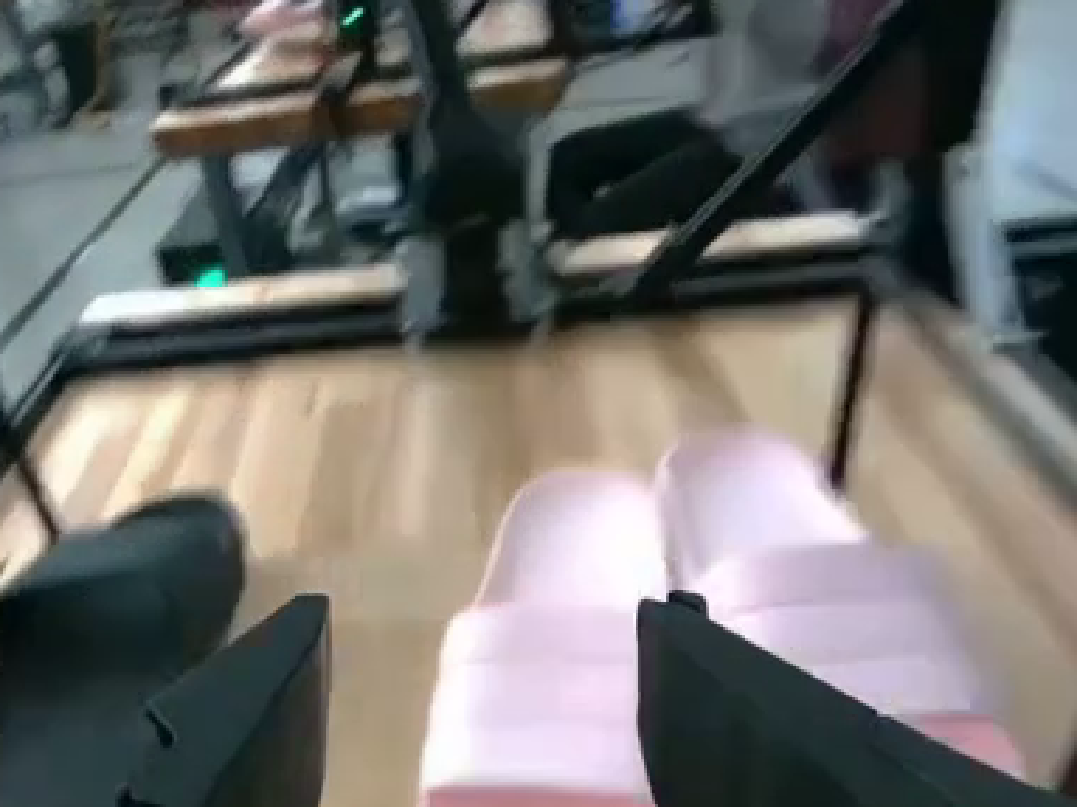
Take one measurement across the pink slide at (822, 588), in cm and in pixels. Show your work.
Physical size ≈ 19.7 cm
Endpoints: (668, 458), (1016, 751)
Size in pixels = √((1016 − 668)² + (751 − 458)²) = 455 px
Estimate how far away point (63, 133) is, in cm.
550.8
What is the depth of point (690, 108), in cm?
203.8
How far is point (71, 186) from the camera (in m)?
4.79
